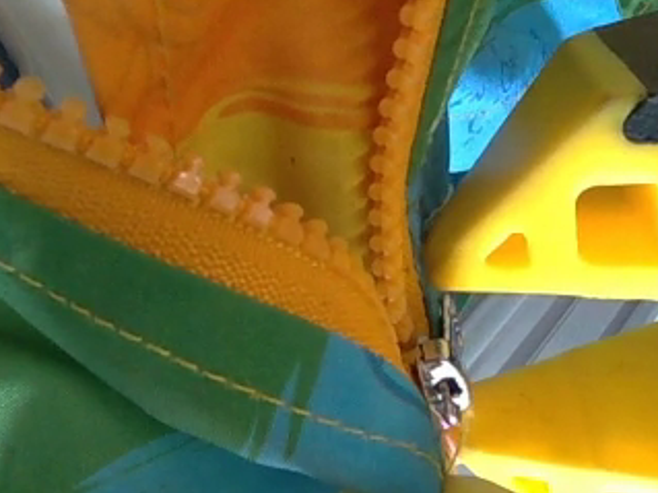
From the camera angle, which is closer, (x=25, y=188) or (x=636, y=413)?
(x=25, y=188)

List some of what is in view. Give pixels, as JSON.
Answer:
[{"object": "slider", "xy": [442, 395]}]

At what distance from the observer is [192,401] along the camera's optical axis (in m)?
0.078

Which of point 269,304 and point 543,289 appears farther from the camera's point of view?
point 543,289

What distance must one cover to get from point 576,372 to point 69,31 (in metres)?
0.091

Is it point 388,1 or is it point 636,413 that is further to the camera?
point 636,413

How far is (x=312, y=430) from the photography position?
79 millimetres

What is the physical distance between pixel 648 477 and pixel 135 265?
0.074 meters

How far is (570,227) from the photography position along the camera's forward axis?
0.304 feet

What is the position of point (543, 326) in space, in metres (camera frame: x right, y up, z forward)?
(0.071, -0.027, 0.262)

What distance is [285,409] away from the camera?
0.258ft

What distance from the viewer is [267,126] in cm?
9.4

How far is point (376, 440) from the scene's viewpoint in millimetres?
79

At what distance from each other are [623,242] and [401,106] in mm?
31

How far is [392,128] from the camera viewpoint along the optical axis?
0.293ft

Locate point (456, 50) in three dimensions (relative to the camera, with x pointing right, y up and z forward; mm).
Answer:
(14, 22, 89)

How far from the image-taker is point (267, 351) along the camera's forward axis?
7.8cm

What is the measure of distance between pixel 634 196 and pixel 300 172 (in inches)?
1.57
